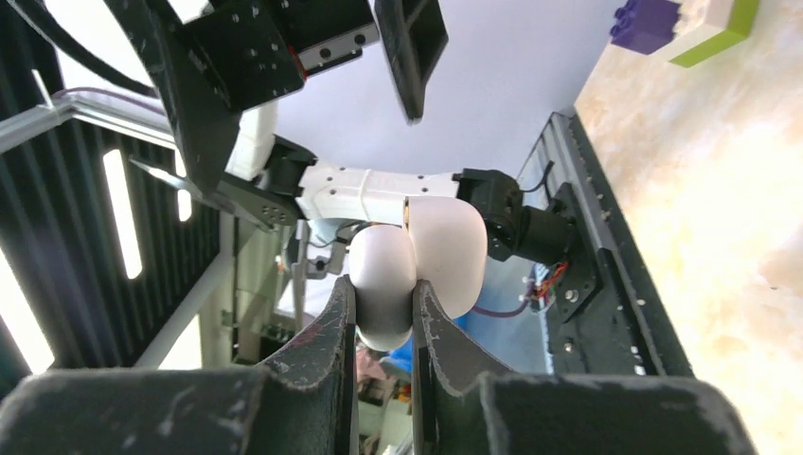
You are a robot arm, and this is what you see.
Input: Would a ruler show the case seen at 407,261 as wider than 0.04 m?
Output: no
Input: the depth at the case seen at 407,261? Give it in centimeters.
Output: It's about 12.9 cm away.
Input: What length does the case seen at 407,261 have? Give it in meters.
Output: close to 0.041 m
